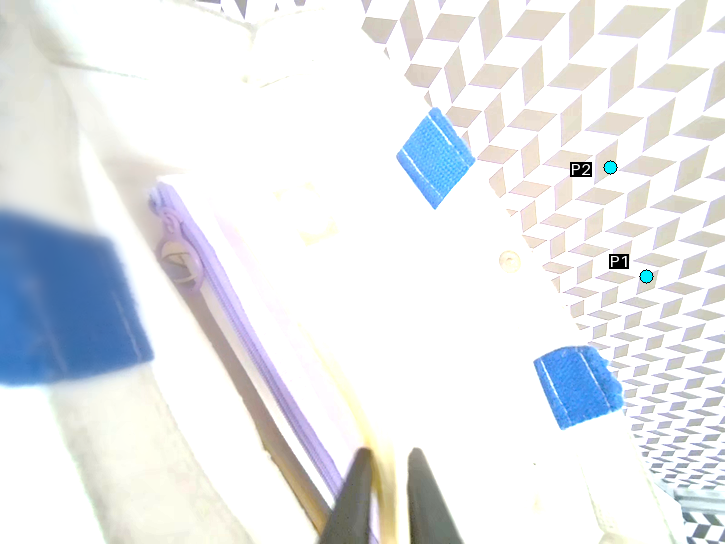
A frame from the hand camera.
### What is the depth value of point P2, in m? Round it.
0.26

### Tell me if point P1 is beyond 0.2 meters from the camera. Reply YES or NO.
YES

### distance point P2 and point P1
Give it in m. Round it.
0.13

